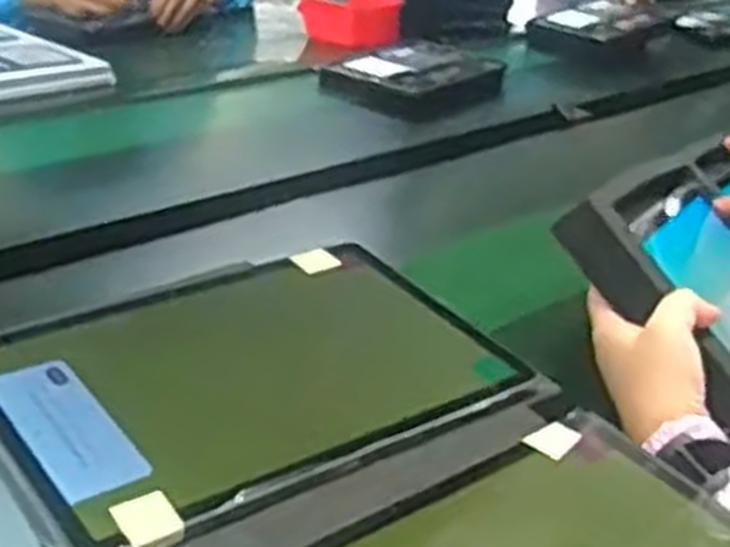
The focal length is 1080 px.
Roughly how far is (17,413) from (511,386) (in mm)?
240

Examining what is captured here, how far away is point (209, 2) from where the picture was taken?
1614 millimetres

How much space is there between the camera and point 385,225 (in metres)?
1.41

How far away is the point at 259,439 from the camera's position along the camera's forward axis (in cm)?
57.7

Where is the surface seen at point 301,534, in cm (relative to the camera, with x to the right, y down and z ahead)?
(-2.6, 10.7, 45.1)

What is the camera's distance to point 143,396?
1.851 feet

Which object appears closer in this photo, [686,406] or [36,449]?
[36,449]

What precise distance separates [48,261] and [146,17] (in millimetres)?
734

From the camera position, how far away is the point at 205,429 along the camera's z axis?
1.876ft

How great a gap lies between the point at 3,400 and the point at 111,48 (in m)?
1.05

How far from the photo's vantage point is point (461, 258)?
3.341 feet

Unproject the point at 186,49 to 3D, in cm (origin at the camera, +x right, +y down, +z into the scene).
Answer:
(-25.8, -32.3, 153.9)

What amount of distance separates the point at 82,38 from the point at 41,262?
63.1cm

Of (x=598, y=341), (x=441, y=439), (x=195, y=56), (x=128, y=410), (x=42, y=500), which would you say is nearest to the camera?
(x=42, y=500)

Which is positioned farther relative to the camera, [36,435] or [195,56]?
[195,56]

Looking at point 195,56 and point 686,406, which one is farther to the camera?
point 195,56

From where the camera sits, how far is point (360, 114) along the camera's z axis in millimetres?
1390

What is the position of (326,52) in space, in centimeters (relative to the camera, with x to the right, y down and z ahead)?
(-5.9, -33.0, 159.7)

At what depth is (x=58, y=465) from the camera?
0.46m

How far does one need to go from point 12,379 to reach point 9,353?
2.5 centimetres

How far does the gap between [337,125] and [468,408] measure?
34.63 inches

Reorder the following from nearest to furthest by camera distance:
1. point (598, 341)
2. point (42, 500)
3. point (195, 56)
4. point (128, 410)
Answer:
point (42, 500) < point (128, 410) < point (598, 341) < point (195, 56)

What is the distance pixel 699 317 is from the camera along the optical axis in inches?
23.77
